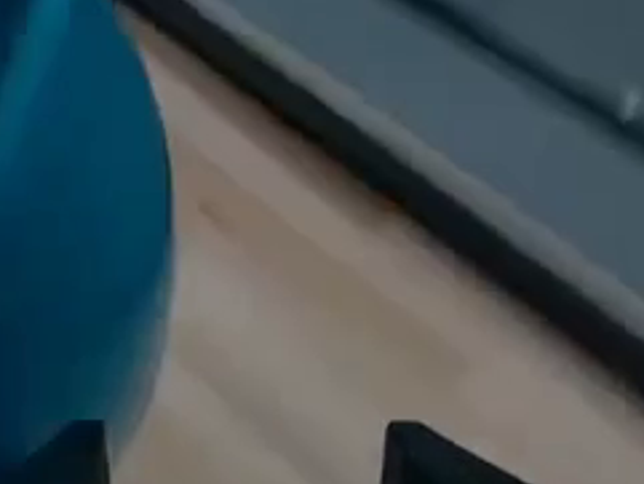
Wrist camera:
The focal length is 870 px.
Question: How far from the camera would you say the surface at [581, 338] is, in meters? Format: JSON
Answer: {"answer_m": 0.410}

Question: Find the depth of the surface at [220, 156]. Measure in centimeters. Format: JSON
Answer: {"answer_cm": 45.4}

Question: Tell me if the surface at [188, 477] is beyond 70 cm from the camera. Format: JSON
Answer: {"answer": false}

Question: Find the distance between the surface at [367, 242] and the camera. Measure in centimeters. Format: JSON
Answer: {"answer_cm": 43.2}

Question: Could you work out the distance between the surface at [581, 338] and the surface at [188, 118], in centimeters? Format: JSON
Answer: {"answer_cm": 22.2}

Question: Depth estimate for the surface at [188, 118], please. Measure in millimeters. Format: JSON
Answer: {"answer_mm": 466}

